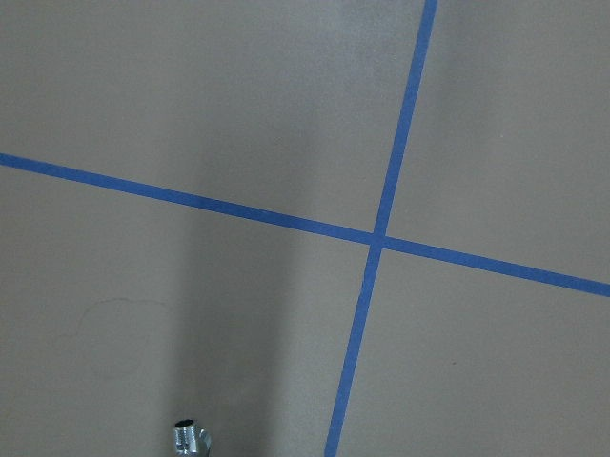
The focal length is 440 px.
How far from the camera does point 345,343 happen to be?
14.27 inches

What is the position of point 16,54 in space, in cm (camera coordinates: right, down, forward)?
(-24.4, -14.6, 37.0)

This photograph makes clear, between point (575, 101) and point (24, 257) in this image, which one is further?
point (24, 257)

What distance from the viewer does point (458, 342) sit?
35.8 centimetres

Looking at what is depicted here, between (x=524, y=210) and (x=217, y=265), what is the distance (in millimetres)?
254

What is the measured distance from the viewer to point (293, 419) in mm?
366

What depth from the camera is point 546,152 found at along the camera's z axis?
351 millimetres

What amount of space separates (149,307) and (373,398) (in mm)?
201

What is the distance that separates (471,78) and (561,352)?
0.23 m

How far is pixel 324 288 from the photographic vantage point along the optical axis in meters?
0.36

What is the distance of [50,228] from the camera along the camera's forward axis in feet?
1.22

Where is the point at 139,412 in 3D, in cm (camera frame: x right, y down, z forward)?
(-14.0, 15.8, 37.2)

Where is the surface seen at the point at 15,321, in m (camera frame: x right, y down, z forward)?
(-0.248, 0.081, 0.375)

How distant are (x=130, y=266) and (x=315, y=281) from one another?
0.16 m

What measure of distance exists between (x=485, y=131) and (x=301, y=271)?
0.19 meters

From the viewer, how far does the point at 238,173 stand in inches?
14.32

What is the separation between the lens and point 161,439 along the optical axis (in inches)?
14.64

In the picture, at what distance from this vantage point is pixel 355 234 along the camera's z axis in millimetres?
360

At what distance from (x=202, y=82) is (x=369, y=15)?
0.480 feet

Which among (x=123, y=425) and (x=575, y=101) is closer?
(x=575, y=101)
